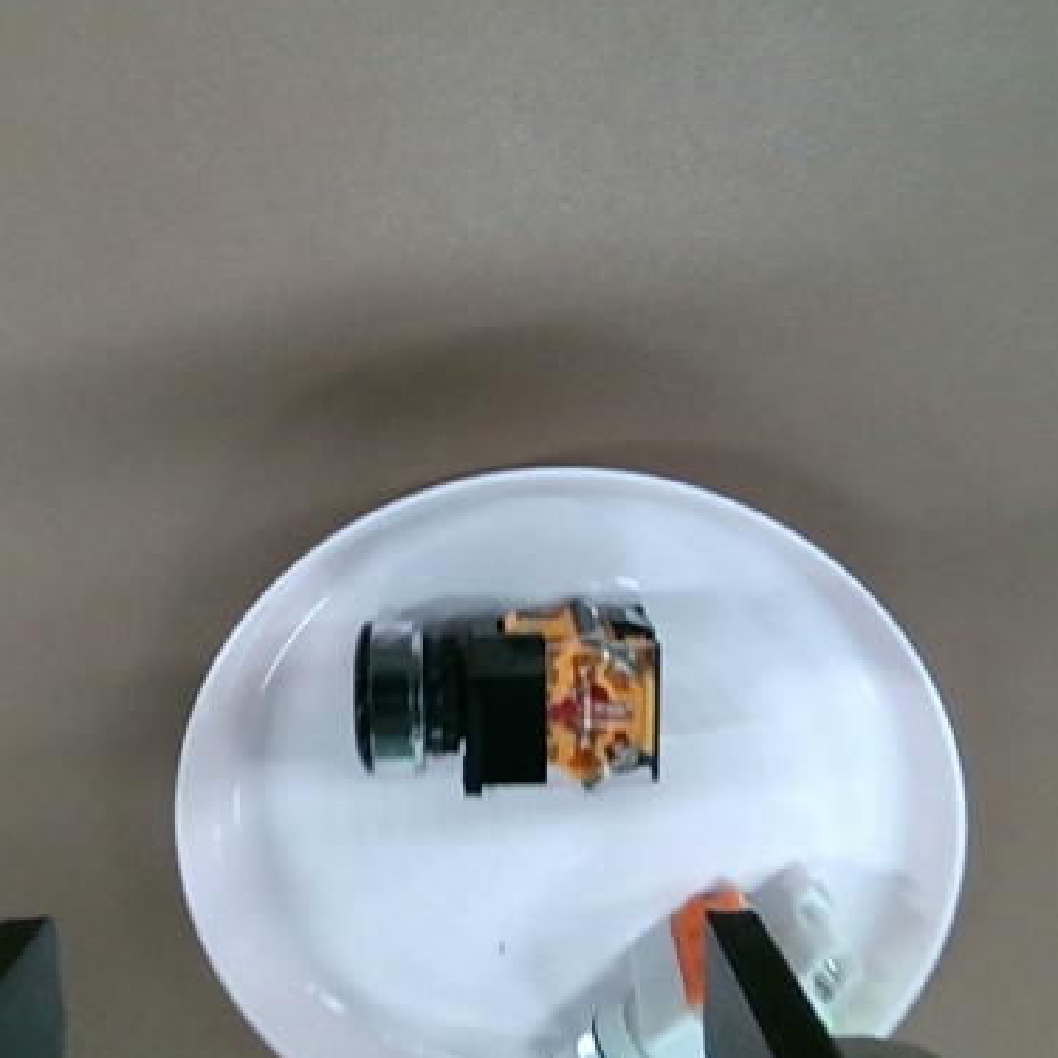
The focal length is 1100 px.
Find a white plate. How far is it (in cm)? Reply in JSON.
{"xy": [410, 938], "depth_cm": 28.7}
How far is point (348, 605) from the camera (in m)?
0.262
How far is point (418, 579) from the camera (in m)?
0.259
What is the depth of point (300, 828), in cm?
27.9
